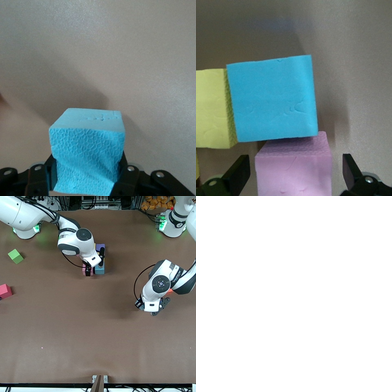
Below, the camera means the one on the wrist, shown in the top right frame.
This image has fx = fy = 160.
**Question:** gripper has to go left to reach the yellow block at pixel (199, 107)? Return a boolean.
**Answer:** True

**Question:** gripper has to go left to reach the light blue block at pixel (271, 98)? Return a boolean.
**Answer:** True

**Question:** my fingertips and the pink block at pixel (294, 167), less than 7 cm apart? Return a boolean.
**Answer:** True

